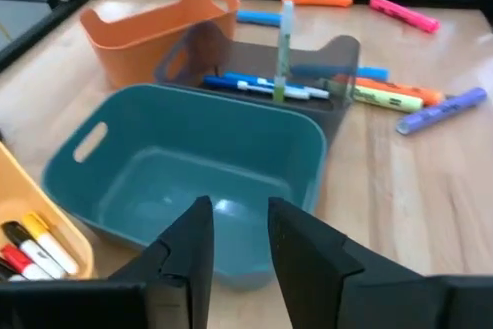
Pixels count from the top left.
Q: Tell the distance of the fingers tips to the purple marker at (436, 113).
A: 13.9 in.
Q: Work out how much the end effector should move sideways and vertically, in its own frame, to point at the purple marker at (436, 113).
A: Right: 9.6 in, then down: 1.0 in.
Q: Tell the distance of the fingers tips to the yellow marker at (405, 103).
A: 13.7 in.
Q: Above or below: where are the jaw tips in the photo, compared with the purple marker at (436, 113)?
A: Below.
